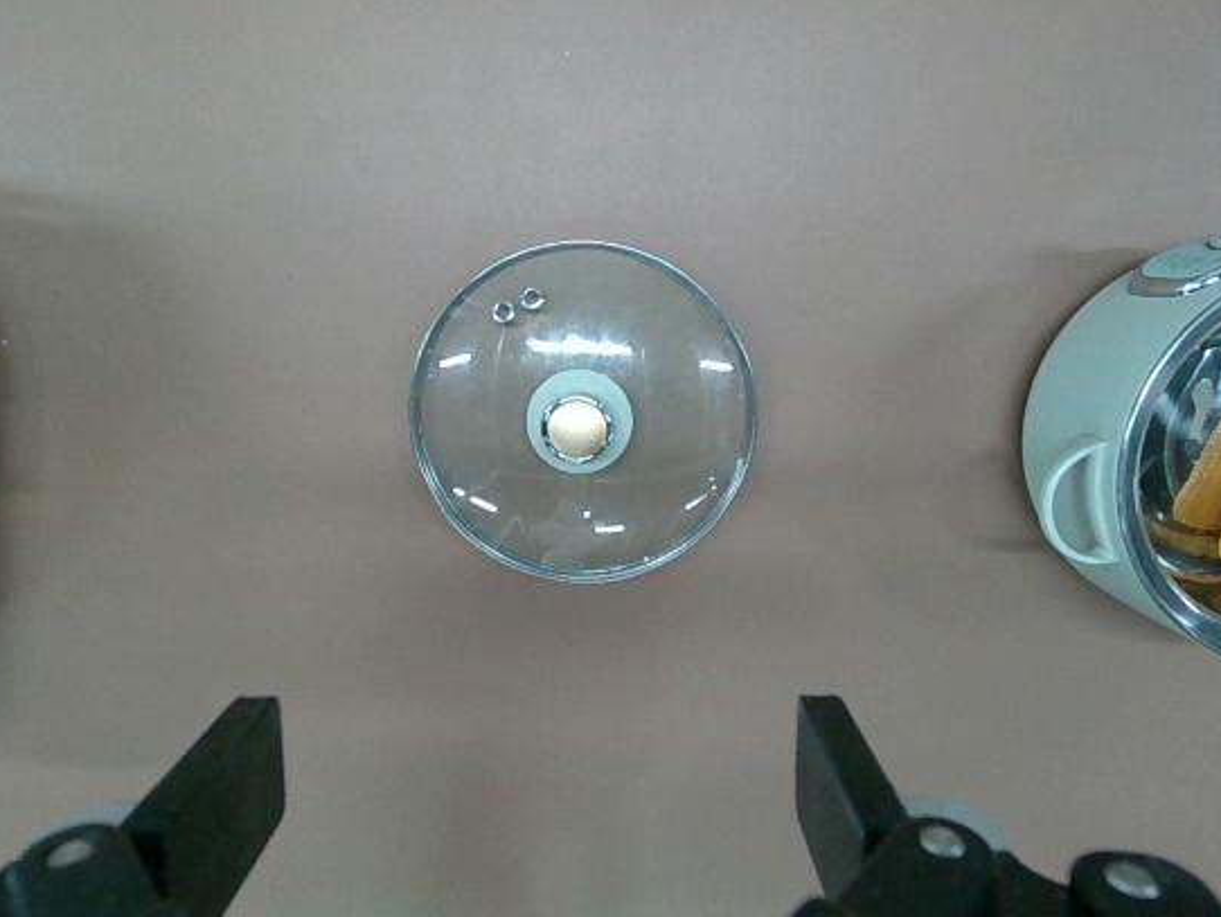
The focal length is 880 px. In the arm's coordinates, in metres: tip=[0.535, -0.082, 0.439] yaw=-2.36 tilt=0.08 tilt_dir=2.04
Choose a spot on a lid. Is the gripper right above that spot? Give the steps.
Lid: at (582, 399)
Going straight down, the gripper lands at: (597, 375)
Offset right in the picture ≈ -0.009 m
Offset up in the picture ≈ -0.012 m
Picture right, in the arm's axes = (cos(yaw), sin(yaw)) = (cos(-2.36), sin(-2.36)) = (-0.710, -0.704)
Picture up, in the arm's axes = (-sin(yaw), cos(yaw)) = (0.704, -0.710)
Move = offset right * picture right + offset up * picture up = -0.009 * (-0.710, -0.704) + (-0.012) * (0.704, -0.710) = (-0.002, 0.015) m
Target = tip + move = (0.535, -0.082) + (-0.002, 0.015) = (0.533, -0.067) m
Distance to move = sqrt((-0.002)^2 + 0.015^2) = 0.015 m
Lined up (within 0.02 m)? 0.015 < 0.02, so yes
